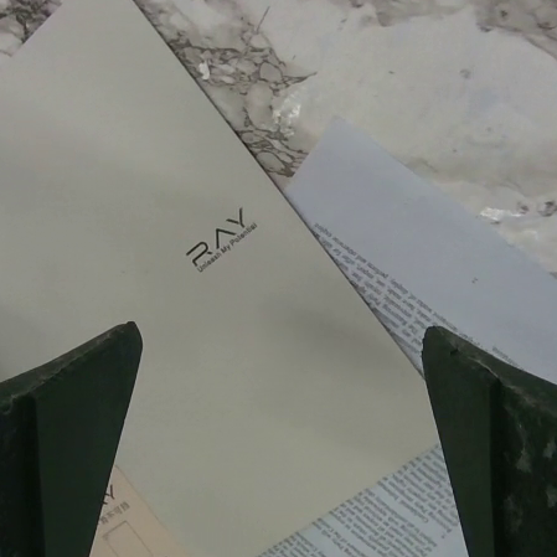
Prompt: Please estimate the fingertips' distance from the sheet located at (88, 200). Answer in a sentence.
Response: Distance is 18 cm.

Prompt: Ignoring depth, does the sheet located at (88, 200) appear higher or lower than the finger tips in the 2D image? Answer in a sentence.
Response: In the 2D image, the sheet located at (88, 200) appears higher than the finger tips.

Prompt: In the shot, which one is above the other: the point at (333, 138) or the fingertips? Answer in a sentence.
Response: In the shot, the point at (333, 138) is above the fingertips.

